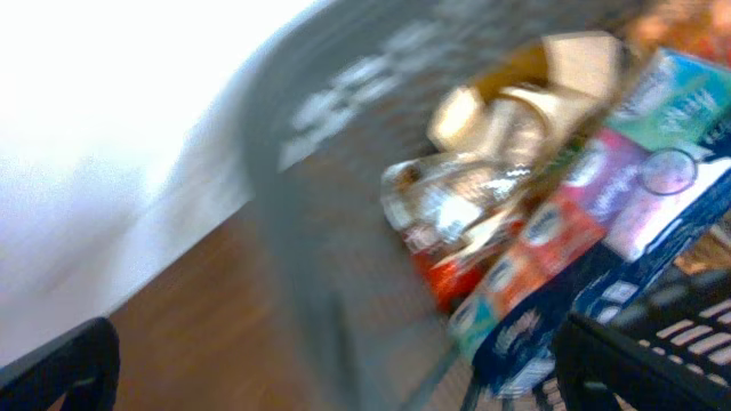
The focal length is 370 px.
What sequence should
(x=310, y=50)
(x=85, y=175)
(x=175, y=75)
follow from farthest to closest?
(x=85, y=175) → (x=175, y=75) → (x=310, y=50)

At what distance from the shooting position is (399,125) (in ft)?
1.03

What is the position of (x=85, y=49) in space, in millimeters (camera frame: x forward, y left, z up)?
(259, 199, 111)

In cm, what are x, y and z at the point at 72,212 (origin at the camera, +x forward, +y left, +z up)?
(37.1, 29.7, -0.7)

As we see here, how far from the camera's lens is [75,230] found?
0.39m

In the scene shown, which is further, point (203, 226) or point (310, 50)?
point (203, 226)

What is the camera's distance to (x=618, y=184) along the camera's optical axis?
239mm

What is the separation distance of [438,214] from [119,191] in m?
0.33

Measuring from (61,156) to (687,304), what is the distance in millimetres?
562

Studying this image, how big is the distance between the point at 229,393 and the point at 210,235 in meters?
0.21

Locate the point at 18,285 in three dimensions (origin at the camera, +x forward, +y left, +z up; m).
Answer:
(0.413, 0.391, -0.090)

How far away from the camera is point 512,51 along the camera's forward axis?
307 mm

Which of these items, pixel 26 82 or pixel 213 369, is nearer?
pixel 26 82

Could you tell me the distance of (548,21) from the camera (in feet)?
0.96

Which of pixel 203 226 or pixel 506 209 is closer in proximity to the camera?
pixel 506 209

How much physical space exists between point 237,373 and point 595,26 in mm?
541

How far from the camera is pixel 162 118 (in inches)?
13.34

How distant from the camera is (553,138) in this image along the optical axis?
0.978ft

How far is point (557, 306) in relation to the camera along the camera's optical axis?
270 mm

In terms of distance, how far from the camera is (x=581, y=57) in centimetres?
29.4

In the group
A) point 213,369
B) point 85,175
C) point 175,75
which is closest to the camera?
point 175,75

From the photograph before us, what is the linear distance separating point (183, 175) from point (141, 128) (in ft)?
0.28

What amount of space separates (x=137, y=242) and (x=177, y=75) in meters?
0.26
